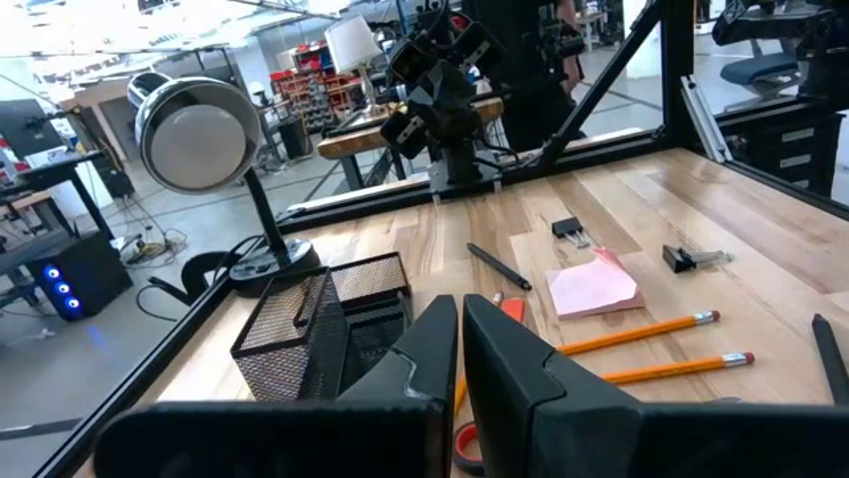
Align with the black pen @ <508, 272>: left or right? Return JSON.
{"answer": "right"}
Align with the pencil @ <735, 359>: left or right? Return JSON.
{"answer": "right"}
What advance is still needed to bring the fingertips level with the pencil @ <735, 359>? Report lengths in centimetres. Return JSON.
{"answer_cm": 15}
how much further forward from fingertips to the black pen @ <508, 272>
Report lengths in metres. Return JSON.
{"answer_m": 0.33}
